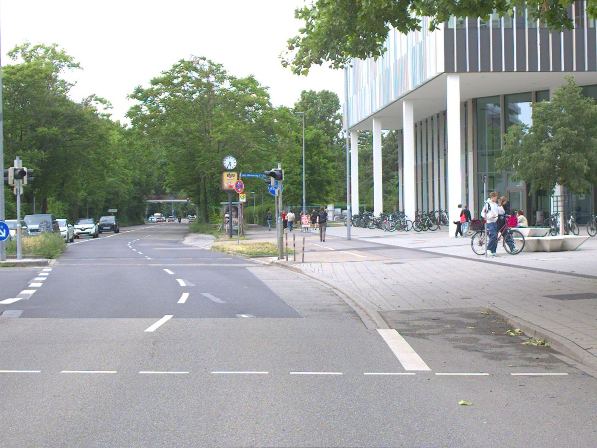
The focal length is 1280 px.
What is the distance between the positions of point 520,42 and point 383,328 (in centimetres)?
4837

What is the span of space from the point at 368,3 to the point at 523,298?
5.90m

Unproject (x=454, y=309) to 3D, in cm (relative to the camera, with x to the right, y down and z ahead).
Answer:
(239, 131, 1959)

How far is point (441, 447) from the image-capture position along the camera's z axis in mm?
8258

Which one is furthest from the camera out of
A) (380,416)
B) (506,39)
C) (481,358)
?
(506,39)

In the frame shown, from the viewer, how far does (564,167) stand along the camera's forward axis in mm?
47433

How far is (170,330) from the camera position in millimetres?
16561

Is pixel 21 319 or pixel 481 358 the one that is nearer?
pixel 481 358

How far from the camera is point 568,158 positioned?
154 feet

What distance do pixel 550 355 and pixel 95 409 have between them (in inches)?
236

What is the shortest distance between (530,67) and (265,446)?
5729 cm

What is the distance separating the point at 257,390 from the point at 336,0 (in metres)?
9.05

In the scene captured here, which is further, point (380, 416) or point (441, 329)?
point (441, 329)

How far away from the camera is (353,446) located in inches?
325

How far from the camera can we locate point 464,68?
63253 millimetres

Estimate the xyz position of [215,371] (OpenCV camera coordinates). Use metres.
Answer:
(-0.80, 1.42, 12.36)

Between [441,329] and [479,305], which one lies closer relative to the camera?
[441,329]

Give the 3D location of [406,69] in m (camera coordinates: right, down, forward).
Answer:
(6.58, -9.33, 77.82)

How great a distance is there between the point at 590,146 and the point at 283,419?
40427mm

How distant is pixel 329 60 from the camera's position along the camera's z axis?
1966cm

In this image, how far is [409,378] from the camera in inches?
471

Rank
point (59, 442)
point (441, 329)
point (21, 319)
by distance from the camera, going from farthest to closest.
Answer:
point (21, 319), point (441, 329), point (59, 442)

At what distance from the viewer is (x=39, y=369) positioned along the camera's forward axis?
12373 millimetres
